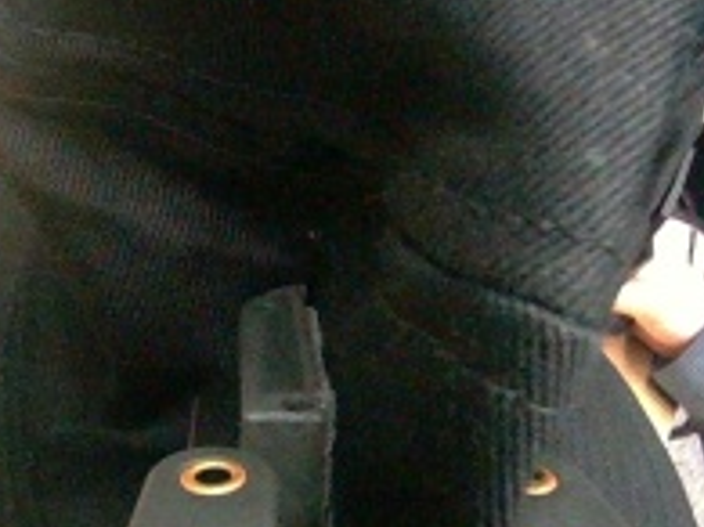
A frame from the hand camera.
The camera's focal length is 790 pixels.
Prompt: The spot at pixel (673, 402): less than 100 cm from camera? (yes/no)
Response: yes

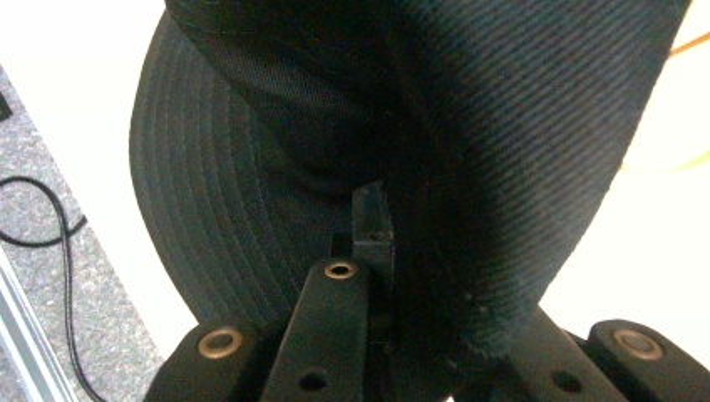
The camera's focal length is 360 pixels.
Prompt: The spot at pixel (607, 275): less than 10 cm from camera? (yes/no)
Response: no

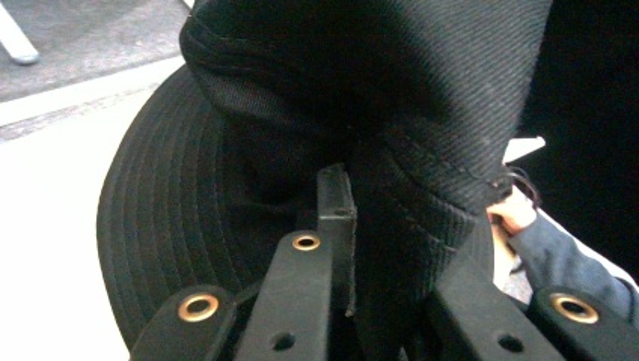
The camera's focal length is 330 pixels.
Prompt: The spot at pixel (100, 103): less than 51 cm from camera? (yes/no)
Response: no

